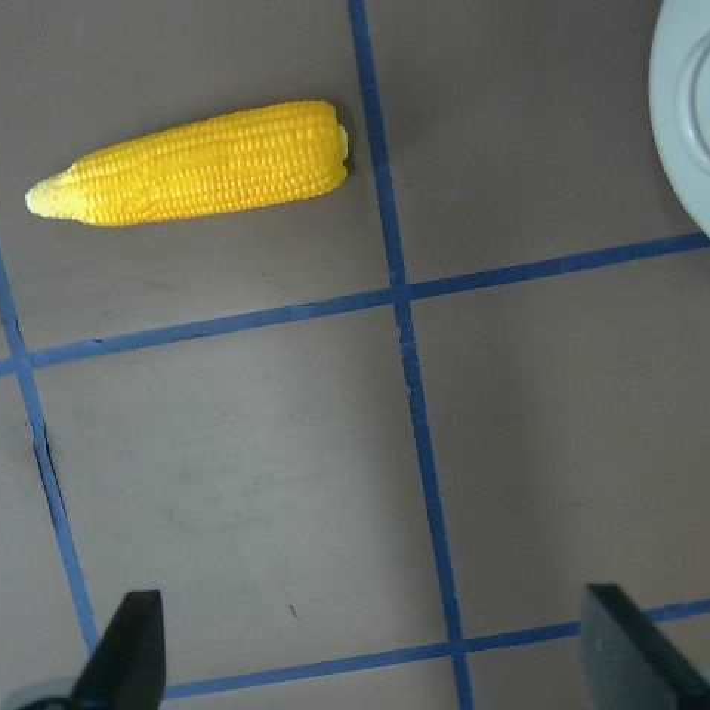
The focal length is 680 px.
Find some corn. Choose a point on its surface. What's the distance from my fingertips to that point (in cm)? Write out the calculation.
Where the fingertips would meet: at (366, 603), depth ≈ 16.0 cm
Corn: at (277, 154), depth ≈ 35.7 cm
Forward = object depth − fingertip depth = 35.7 − 16.0 = 19.7 cm
Right of the fingertips ≈ -3.2 cm
Down from the fingertips ≈ -16.2 cm
Straight-line distance = √(forward² + right² + down²) = √(19.7² + (-3.2)² + (-16.2)²) = 25.7 cm
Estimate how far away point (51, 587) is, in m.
0.45
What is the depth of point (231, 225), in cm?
41.0
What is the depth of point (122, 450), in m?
0.43
